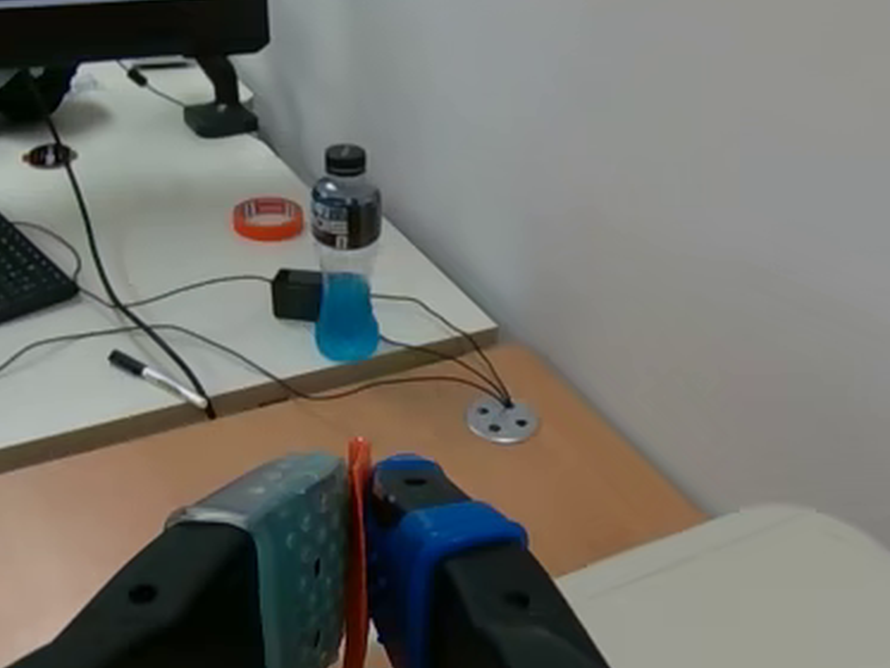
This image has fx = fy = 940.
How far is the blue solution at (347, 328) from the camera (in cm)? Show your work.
Physical size ≈ 9.3 cm
Opposite edges: (347, 273), (347, 361)
Size in the image = 361 − 273 = 88 px
Depth = focal length × physical size / size in the image = 940 × 9.3 / 88 = 99.3 cm
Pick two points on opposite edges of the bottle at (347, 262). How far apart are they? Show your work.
Physical size ≈ 22.3 cm
Opposite edges: (347, 146), (347, 361)
Size in the image = 361 − 146 = 215 px
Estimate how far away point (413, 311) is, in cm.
107.1
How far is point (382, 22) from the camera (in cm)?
111.9
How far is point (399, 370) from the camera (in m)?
1.015
